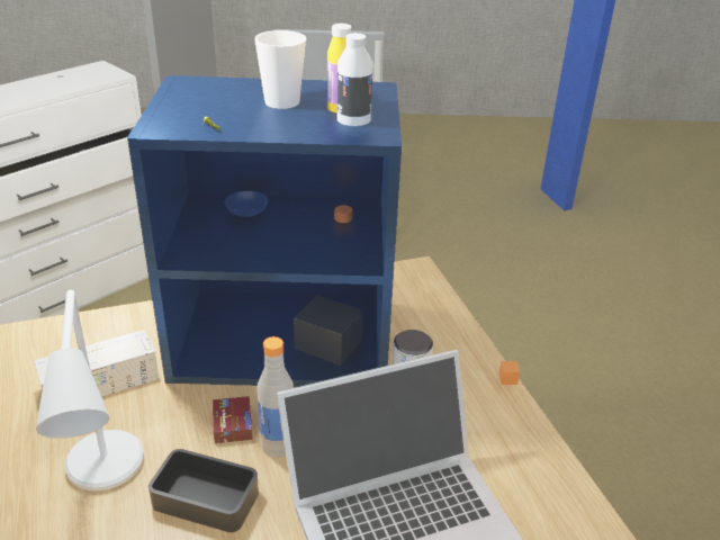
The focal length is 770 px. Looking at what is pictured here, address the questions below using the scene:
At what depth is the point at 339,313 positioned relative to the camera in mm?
1514

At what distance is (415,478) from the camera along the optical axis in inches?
50.38

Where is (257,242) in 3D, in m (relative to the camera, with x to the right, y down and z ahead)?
(-0.190, -0.051, 1.410)

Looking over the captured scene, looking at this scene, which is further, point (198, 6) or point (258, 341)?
point (198, 6)

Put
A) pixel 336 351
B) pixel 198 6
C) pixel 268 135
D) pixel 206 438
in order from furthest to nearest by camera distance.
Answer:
pixel 198 6, pixel 336 351, pixel 206 438, pixel 268 135

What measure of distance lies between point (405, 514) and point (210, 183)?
2.460 ft

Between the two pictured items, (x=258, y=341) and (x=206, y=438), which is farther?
(x=258, y=341)

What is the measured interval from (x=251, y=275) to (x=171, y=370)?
0.914 ft

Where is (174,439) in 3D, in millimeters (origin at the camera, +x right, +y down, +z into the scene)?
(-328, 300, 1355)

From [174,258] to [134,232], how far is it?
1596 millimetres

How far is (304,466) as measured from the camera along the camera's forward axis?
1221 mm

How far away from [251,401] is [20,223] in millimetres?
1469

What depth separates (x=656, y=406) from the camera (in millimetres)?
2494

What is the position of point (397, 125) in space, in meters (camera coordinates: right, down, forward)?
(0.062, -0.238, 1.259)

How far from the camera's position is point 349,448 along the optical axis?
1.244 meters

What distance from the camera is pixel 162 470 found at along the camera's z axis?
1.242 metres

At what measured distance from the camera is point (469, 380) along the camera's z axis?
150.3cm

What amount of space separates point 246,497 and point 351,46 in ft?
2.381

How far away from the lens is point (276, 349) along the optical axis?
121.2 cm

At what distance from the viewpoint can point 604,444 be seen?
2348 millimetres

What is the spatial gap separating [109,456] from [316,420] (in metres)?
0.371

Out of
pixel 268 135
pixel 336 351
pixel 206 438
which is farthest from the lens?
pixel 336 351

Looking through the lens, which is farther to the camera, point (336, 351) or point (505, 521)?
point (336, 351)
